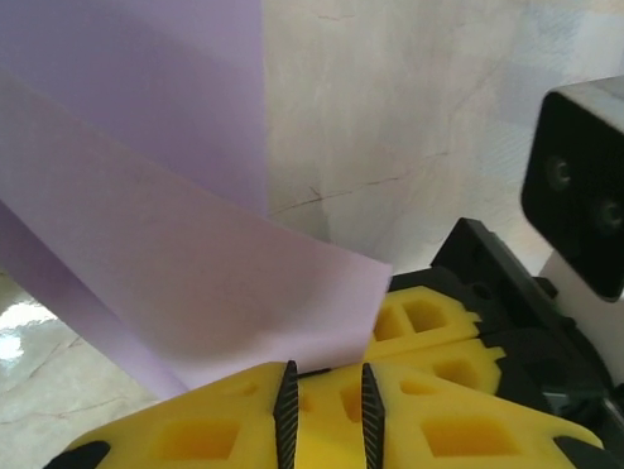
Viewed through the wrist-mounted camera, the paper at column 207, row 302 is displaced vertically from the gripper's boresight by 0.6 centimetres up.
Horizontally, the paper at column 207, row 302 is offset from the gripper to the left.
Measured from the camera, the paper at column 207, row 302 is 10.6 centimetres away.
